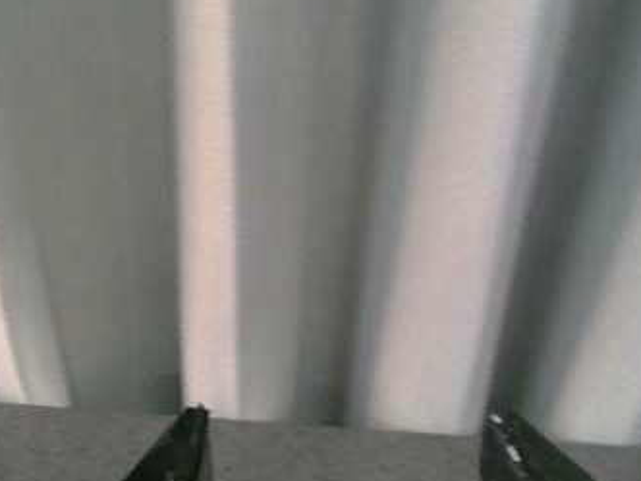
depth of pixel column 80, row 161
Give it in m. 0.414 m.
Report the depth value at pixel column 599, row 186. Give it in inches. 16.3 in.
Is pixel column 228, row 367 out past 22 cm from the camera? Yes.
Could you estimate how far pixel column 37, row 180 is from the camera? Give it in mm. 402 mm.
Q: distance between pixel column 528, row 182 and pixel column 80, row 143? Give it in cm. 23.3 cm.
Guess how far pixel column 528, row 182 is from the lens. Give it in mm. 379 mm.
